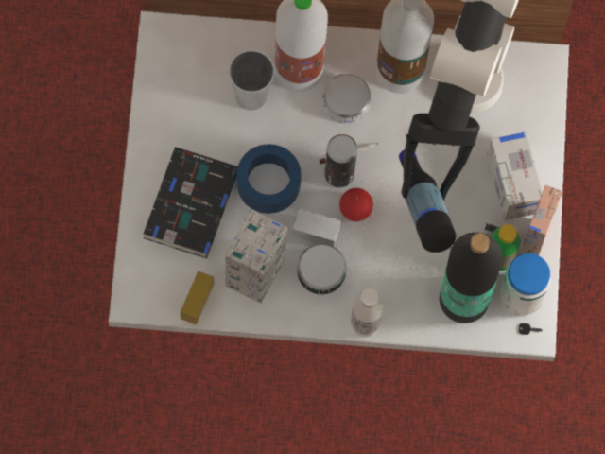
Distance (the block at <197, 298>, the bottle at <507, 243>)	0.54 m.
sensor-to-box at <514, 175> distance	4.52 m.
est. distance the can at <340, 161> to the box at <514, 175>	0.31 m.
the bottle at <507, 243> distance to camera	4.44 m.
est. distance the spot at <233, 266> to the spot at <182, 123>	0.35 m.
